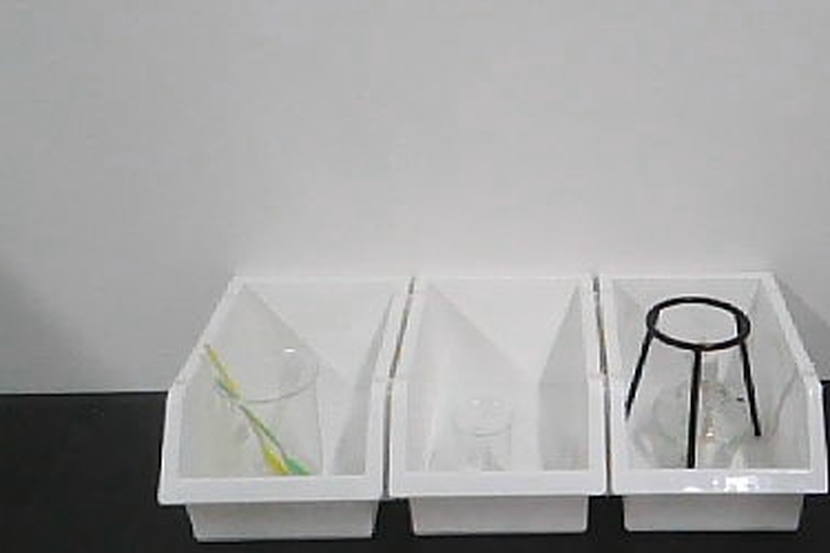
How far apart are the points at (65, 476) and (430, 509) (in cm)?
31.8
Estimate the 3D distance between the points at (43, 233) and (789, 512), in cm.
66.2
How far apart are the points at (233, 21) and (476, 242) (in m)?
0.266
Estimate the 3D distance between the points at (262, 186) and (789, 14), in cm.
45.5
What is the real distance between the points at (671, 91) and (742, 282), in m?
0.180
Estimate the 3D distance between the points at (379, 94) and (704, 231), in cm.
29.9
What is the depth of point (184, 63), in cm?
87.4
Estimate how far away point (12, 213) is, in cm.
92.5
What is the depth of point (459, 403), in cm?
97.5
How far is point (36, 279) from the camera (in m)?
0.951
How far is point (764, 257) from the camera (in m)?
0.953
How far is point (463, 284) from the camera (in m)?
0.948
